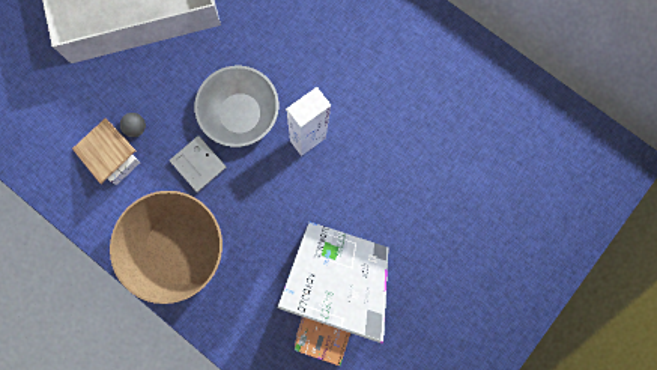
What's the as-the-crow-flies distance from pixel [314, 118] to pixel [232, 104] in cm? 22
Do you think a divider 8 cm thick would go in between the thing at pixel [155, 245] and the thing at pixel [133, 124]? yes
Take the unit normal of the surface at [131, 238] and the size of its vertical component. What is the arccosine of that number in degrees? 76
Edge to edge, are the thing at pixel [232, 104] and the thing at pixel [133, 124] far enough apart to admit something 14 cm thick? no
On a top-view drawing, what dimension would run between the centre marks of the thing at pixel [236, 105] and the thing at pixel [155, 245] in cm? 24
